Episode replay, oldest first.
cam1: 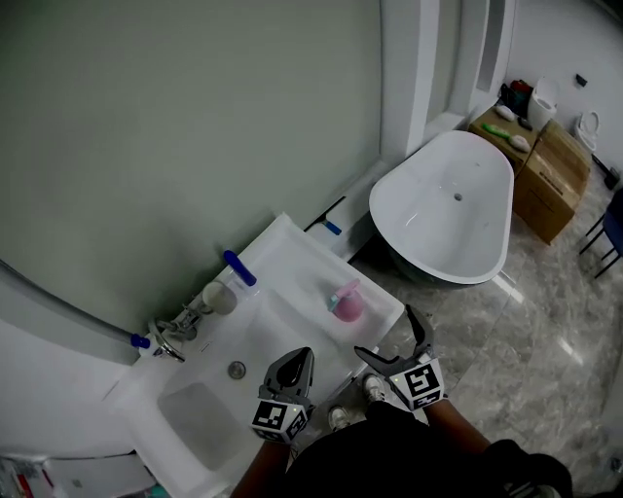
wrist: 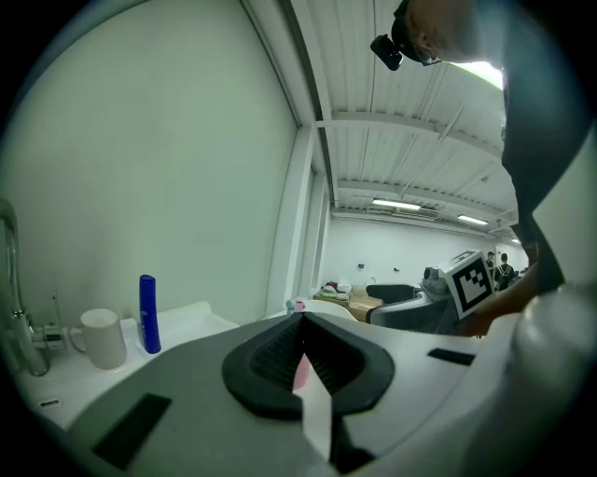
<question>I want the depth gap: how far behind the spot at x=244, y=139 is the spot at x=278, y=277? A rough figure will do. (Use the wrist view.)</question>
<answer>0.5 m.</answer>
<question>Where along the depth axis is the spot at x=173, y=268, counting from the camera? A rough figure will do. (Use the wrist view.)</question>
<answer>0.4 m.</answer>
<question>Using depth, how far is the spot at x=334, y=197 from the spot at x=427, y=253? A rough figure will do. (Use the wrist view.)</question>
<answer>3.4 m.</answer>
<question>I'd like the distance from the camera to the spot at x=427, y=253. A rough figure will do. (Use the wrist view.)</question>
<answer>3.4 m.</answer>
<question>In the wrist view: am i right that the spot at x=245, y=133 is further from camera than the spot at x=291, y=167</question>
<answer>No.</answer>
